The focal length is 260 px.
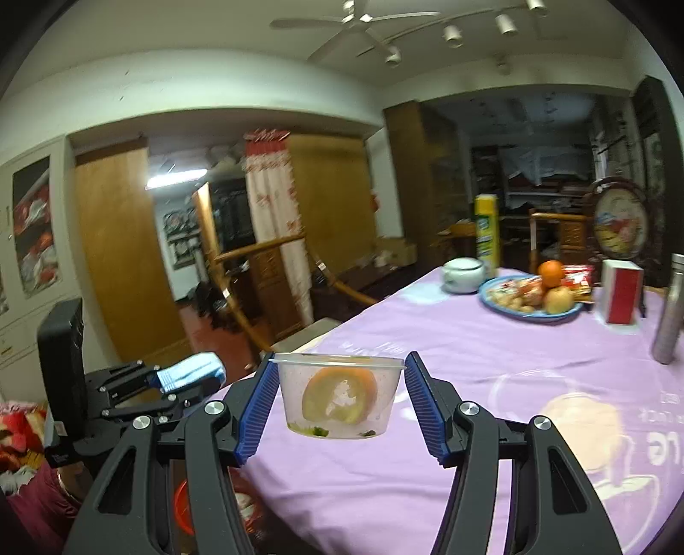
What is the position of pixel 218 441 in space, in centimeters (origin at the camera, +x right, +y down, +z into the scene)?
(-3.7, 4.5, 6.2)

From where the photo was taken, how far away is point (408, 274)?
2.509 meters

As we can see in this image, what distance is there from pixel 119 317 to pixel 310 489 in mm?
1616

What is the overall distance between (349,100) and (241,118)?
41.94 inches

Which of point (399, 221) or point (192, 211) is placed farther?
point (192, 211)

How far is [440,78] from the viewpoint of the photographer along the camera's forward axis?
1.803 metres

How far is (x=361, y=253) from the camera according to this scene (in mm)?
2711

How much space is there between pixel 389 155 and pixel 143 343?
273.5cm

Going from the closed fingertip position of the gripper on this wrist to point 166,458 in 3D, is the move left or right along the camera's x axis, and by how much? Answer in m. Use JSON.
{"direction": "left", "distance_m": 0.058}

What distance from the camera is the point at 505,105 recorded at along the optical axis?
96.50 inches

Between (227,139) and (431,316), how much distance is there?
2895 millimetres

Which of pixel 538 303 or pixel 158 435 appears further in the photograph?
pixel 538 303

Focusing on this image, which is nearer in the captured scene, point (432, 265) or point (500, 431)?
point (500, 431)

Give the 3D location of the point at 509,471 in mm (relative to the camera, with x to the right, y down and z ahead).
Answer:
(195, 212, 206)

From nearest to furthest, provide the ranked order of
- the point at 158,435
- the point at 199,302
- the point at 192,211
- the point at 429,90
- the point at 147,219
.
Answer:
the point at 158,435 → the point at 147,219 → the point at 429,90 → the point at 199,302 → the point at 192,211

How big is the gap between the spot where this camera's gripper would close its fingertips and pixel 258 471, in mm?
267

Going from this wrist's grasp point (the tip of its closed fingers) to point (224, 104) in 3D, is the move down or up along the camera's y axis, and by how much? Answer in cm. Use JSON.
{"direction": "up", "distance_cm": 119.4}

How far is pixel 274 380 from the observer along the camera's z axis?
0.104 metres

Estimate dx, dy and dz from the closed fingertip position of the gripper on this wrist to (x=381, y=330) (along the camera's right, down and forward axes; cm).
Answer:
(8.6, 5.7, 47.5)

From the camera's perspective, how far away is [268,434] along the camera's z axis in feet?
1.071

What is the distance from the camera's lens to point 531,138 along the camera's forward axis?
133.07 inches

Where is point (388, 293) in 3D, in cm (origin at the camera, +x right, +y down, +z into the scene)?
(40.1, 2.2, 231.2)

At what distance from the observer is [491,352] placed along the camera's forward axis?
44.0 centimetres

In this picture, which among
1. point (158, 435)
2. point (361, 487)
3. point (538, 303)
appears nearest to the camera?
point (158, 435)

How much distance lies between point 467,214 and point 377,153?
64.21 inches

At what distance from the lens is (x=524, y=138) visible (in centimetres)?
346.8

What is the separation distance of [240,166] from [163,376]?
339.0cm
